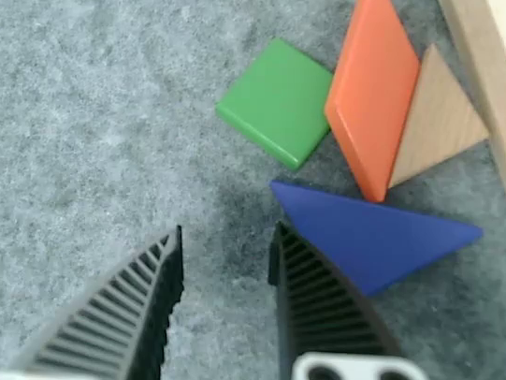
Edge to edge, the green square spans thirty-three millimetres.
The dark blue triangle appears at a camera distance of one hundred twenty-one millimetres.
